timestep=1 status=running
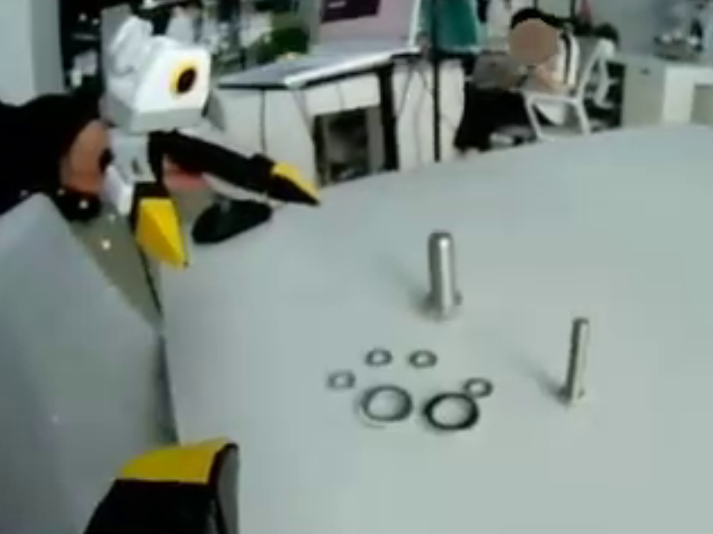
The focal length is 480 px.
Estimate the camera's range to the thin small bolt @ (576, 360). 25.7 cm
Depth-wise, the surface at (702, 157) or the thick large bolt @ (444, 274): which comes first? The thick large bolt @ (444, 274)
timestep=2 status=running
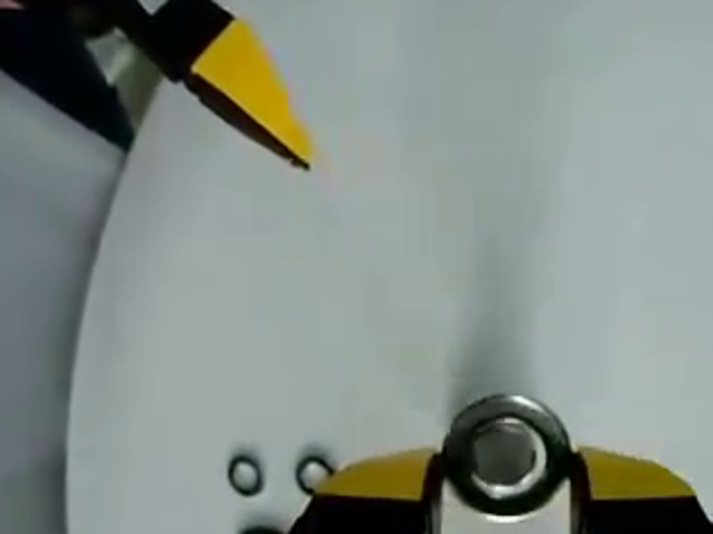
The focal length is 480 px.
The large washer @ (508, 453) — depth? 11.9 cm
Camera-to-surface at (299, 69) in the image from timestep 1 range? 74.5 cm
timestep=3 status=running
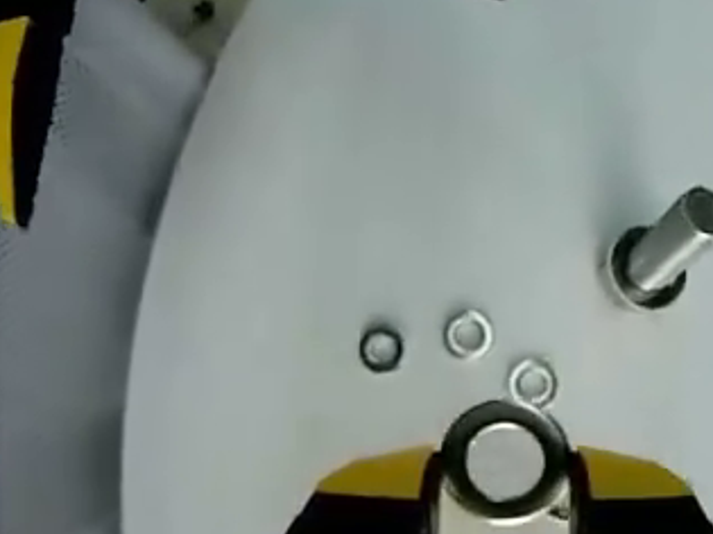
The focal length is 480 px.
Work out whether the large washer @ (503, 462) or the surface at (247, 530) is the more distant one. The surface at (247, 530)
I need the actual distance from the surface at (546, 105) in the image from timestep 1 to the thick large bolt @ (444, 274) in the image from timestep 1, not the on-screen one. 203.5 cm
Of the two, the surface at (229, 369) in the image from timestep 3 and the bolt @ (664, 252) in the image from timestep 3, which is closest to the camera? The bolt @ (664, 252) in the image from timestep 3
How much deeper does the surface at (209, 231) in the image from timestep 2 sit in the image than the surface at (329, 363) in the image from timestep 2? 3.5 cm
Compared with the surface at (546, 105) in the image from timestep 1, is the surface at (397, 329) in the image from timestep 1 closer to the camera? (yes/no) Yes
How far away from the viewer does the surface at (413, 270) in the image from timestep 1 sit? 45.4 cm
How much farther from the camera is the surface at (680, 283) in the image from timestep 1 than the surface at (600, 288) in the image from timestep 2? 17.0 cm
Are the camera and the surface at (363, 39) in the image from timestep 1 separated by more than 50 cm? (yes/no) Yes
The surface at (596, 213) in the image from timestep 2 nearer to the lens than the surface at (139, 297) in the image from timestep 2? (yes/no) Yes
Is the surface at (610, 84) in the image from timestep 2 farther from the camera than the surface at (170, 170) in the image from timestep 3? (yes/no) No
